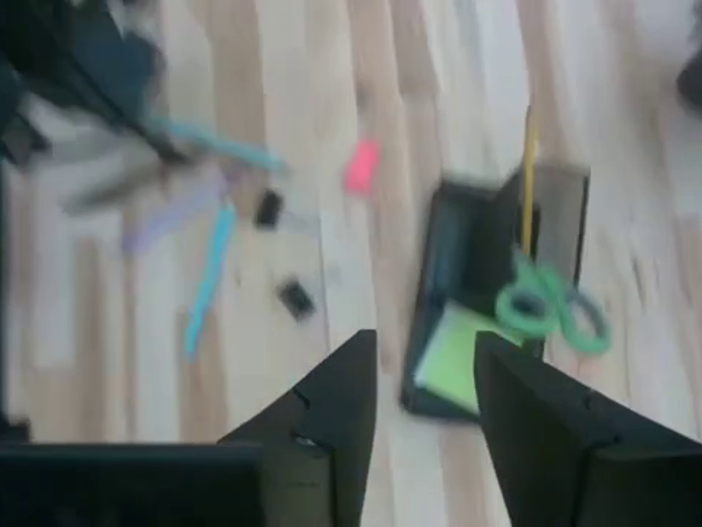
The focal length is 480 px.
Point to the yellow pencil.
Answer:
(528, 161)

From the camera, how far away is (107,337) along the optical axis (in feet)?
1.39

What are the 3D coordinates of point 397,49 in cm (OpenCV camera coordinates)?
(4.7, -21.4, 47.0)

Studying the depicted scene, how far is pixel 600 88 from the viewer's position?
468 mm

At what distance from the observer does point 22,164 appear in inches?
14.55

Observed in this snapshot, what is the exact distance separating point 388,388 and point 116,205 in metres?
0.29

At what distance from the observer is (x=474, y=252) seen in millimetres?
431

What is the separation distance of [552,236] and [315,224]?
0.679 ft

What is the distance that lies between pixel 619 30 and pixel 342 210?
1.153ft

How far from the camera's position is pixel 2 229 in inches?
17.14

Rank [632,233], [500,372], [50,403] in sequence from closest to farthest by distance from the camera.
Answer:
[500,372] → [50,403] → [632,233]

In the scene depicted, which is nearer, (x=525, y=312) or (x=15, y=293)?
(x=525, y=312)

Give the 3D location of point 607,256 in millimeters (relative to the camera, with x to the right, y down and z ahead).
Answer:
(249, -6, 442)

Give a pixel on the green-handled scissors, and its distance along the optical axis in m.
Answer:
[549,311], 0.295 m

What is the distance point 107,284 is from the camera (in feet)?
1.41

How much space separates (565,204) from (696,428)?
0.26 meters

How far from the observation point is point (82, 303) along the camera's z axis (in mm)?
427

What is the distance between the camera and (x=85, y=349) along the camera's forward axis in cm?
42.1

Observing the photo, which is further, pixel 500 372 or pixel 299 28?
pixel 299 28
